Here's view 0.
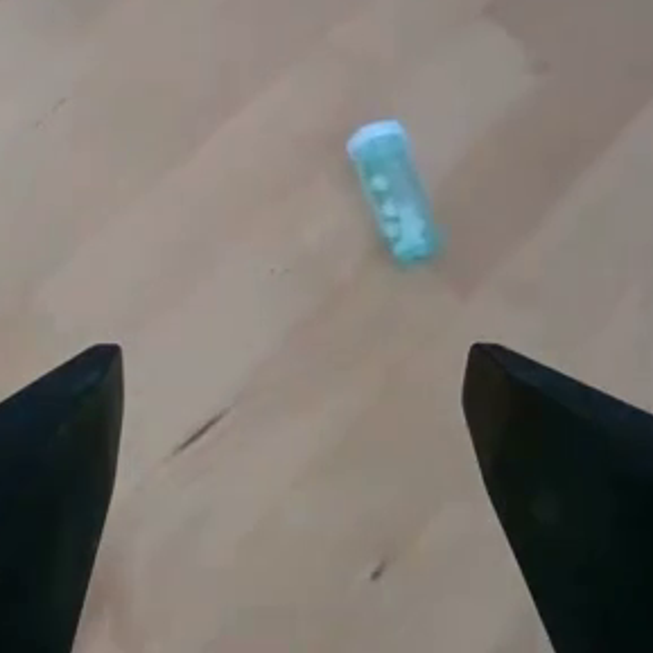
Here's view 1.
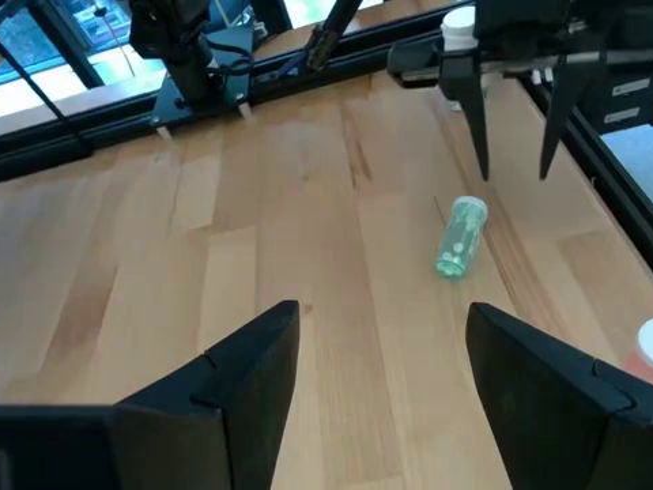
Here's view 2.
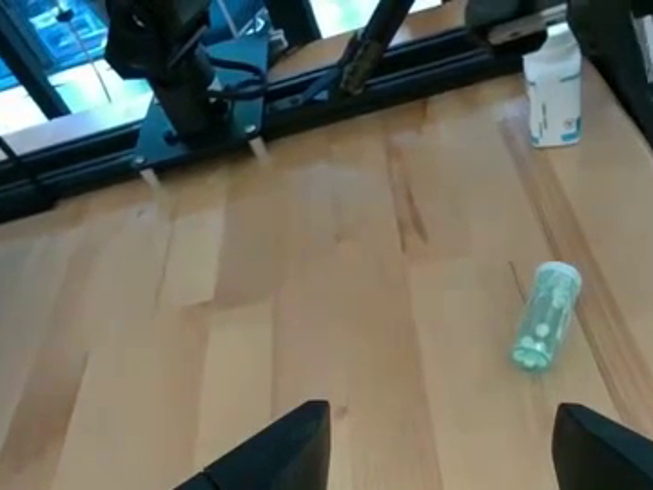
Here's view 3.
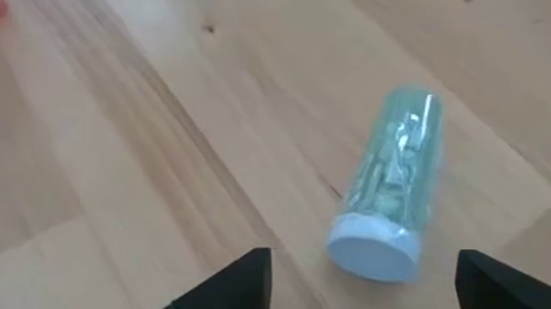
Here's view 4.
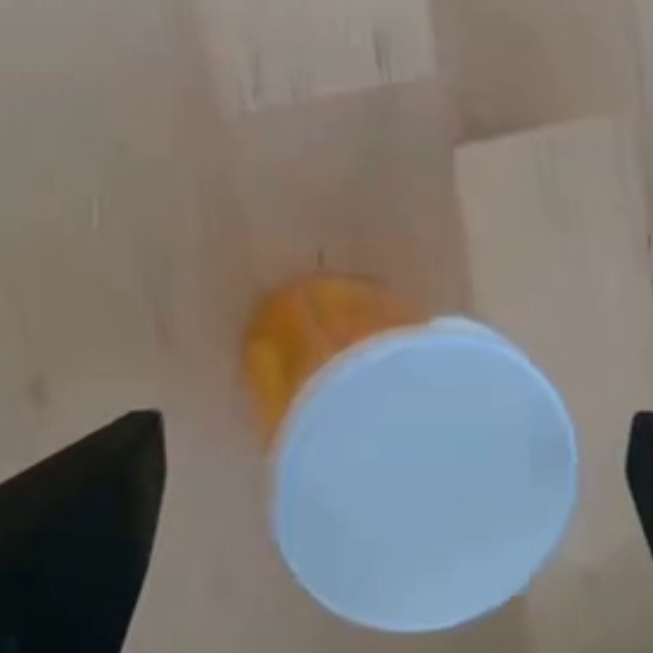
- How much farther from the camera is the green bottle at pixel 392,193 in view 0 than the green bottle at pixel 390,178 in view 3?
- 21.0 cm
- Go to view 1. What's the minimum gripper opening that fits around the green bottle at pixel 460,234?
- 2.7 cm
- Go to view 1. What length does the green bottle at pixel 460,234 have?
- 6.6 cm
